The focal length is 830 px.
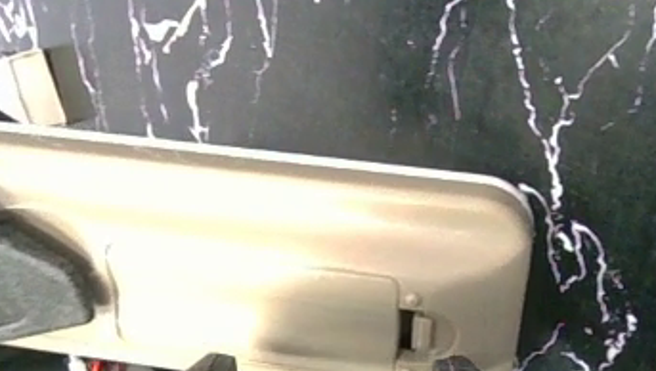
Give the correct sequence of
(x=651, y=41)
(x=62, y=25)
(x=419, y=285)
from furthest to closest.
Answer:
1. (x=62, y=25)
2. (x=419, y=285)
3. (x=651, y=41)

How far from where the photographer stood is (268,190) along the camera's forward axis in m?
0.149

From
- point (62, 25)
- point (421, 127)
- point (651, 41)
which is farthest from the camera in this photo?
point (62, 25)

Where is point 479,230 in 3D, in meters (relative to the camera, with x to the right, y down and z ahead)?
(0.027, 0.008, 0.144)

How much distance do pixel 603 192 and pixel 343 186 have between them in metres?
0.045

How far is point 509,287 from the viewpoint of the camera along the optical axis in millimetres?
145

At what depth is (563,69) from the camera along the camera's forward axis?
0.140 meters

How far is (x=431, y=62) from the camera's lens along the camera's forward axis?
165 mm

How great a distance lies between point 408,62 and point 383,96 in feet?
0.040

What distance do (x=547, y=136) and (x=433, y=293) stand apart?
34 millimetres

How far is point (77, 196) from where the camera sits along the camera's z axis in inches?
6.15

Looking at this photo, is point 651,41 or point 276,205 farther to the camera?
point 276,205

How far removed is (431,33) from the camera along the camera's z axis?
163 millimetres

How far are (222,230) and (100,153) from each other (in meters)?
0.028

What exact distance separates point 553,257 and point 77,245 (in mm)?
89

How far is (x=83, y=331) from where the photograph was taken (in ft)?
0.542

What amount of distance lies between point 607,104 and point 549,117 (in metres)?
0.013

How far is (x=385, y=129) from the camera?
0.183 metres

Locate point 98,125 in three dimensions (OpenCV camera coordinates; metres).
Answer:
(-0.086, -0.022, 0.322)

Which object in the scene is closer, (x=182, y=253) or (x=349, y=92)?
(x=182, y=253)

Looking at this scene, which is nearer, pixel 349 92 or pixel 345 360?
pixel 345 360

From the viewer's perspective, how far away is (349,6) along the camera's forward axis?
0.597ft

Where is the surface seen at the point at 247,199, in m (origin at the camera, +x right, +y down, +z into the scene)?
(-0.014, 0.003, 0.149)
